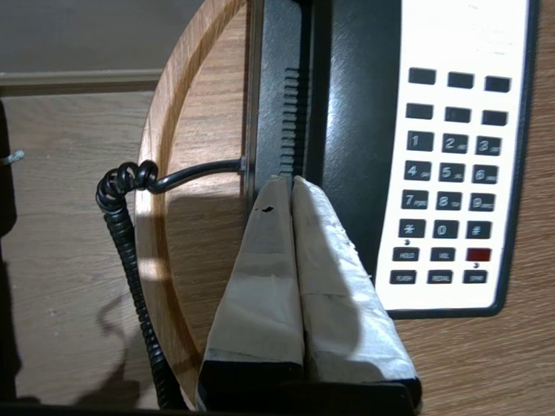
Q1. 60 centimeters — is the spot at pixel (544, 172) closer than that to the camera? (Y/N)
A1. Y

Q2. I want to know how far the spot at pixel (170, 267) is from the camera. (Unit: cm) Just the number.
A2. 21.9

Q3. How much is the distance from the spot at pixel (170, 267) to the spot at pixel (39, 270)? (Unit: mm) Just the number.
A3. 663

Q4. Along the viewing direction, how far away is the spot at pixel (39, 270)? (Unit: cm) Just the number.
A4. 73.9

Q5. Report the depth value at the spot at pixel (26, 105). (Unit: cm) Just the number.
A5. 75.2

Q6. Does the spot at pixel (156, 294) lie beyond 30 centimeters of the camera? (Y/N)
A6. N

